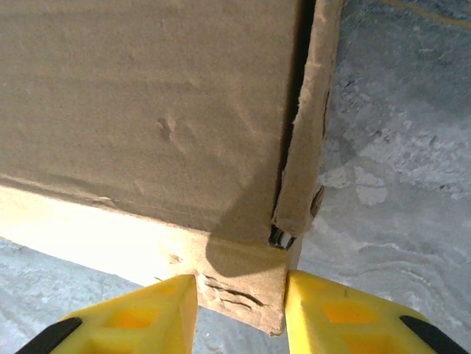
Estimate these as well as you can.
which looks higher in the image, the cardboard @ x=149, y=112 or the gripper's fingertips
The cardboard @ x=149, y=112.
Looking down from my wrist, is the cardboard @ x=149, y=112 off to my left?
Yes.
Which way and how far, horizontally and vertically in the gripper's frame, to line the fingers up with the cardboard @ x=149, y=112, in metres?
left: 0.028; up: 0.052
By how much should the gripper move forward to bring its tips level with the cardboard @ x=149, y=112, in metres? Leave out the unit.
0.020
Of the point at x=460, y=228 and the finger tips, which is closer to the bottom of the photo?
The finger tips.
